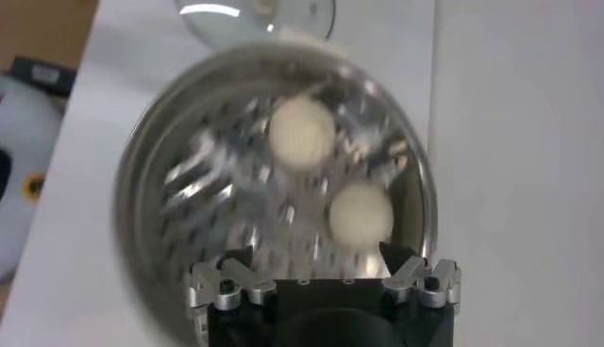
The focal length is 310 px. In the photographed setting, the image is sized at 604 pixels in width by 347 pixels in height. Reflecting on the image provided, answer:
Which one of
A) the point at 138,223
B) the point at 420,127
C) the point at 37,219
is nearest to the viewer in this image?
the point at 138,223

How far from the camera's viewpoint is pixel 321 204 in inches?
14.05

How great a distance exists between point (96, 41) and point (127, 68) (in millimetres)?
56

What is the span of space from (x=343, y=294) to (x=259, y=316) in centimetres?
4.2

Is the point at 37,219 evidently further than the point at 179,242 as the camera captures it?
Yes

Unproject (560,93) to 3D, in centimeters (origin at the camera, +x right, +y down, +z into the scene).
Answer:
(43.2, -14.4, 51.9)

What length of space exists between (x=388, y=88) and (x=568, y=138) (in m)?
0.313

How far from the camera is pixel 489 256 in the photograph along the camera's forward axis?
1.716 feet

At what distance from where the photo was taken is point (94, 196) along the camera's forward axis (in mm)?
413

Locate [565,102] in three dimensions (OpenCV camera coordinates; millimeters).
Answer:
(440, -130, 518)

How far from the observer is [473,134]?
0.544m

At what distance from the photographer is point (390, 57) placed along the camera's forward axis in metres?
0.612

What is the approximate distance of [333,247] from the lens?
35.3cm

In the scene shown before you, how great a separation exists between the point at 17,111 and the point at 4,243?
0.346 meters

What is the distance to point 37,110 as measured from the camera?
2.761ft

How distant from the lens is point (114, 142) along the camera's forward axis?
1.416 feet

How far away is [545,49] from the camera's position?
1.738ft

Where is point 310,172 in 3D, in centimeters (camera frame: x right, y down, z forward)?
(0.8, -0.8, 35.5)

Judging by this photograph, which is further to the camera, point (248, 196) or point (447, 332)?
point (248, 196)

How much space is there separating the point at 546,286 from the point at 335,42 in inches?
21.89

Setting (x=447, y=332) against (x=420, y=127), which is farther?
(x=420, y=127)

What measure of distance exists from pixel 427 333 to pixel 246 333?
3.01 inches

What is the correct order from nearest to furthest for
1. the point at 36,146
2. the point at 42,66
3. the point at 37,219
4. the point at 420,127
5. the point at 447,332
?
1. the point at 447,332
2. the point at 37,219
3. the point at 420,127
4. the point at 36,146
5. the point at 42,66
